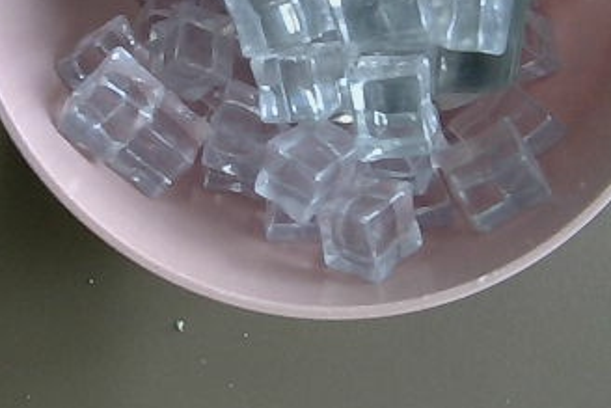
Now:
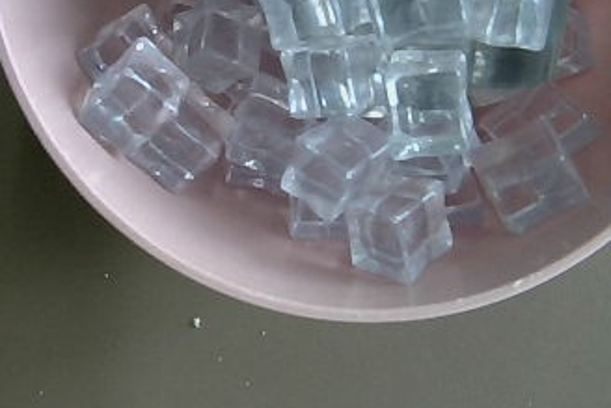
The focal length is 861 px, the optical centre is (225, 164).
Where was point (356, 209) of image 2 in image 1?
[327, 211]
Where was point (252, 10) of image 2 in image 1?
[225, 19]
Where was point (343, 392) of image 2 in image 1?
[325, 391]
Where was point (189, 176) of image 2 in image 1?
[166, 181]
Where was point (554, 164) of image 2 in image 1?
[517, 164]
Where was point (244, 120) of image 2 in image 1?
[219, 126]
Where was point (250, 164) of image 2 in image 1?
[227, 169]
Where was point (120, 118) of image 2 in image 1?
[98, 126]
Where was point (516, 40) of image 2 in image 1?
[478, 44]
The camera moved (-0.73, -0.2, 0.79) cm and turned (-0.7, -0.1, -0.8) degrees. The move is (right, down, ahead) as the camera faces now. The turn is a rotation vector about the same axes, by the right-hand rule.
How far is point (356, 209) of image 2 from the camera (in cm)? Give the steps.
In image 1: (327, 211)
Lens distortion: small
Without the rotation = (327, 211) rotated by (0.7, 0.1, 0.8) degrees = (328, 202)
Parallax in x = 328 - 356 = -28 px
Pixels from centre = 328 - 225 = 103 px
Depth = (focal length * move right - pixels from centre * move ahead) / parallax = (861 * (-0.73) - 103 * 0.79) / (-28) = (-628.53 - 81.37) / (-28) = -709.9 / (-28) = 25.4 cm
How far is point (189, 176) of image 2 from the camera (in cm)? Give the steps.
In image 1: (166, 181)
Lens distortion: small
Without the rotation = (166, 181) rotated by (0.7, 0.1, 0.8) degrees = (167, 170)
Parallax in x = 167 - 189 = -22 px
Pixels from centre = 167 - 225 = -58 px
Depth = (focal length * move right - pixels from centre * move ahead) / parallax = (861 * (-0.73) - (-58) * 0.79) / (-22) = (-628.53 - (-45.82)) / (-22) = -582.71 / (-22) = 26.5 cm
